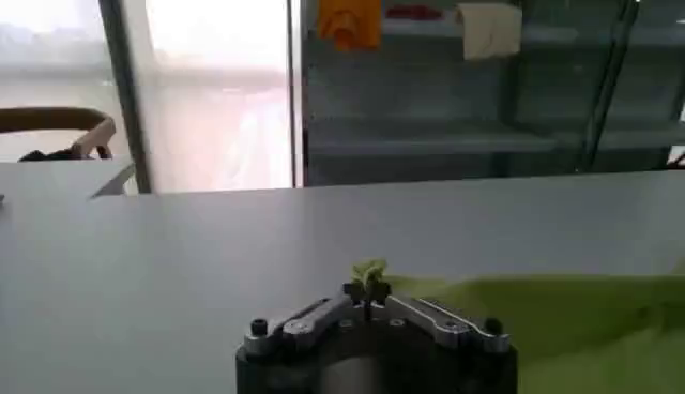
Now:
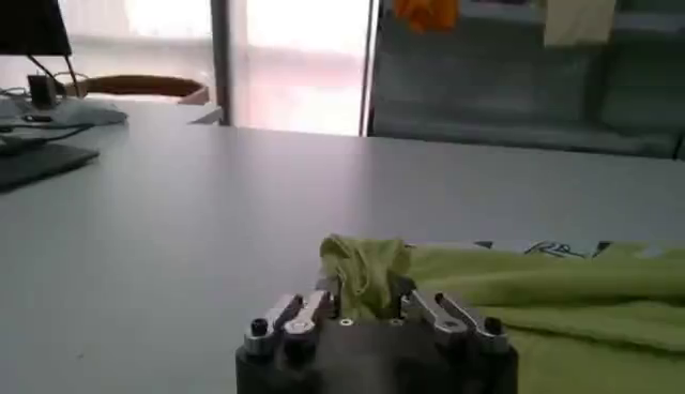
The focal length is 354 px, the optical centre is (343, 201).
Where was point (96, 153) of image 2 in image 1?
out of view
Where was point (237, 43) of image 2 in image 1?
[141, 61]
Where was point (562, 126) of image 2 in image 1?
[486, 132]
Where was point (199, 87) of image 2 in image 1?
[101, 118]
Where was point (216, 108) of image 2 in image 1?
[125, 165]
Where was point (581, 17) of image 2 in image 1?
[495, 32]
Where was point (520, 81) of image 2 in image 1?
[443, 89]
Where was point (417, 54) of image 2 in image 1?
[343, 68]
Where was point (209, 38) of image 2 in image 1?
[106, 57]
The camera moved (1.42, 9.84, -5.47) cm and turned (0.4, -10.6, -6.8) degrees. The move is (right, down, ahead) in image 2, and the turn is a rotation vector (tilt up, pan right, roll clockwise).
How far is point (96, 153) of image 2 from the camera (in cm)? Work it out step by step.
Match in image 1: out of view, so can't triangulate
Estimated depth ≈ 42.0 cm
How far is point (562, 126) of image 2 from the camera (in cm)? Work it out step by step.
Match in image 1: (486, 132)
Lens distortion: small
Without the rotation = (486, 132) rotated by (-0.4, 10.6, 6.8) degrees = (577, 151)
Disparity in y = 151 - 126 = 25 px
Pixels from centre = 151 - 201 = -50 px
Depth = (focal length * move down - pixels from centre * move ahead) / disparity = (354 * 9.84 - (-50) * (-5.47)) / 25 = (3483.36 - 273.5) / 25 = 3209.86 / 25 = 128.4 cm
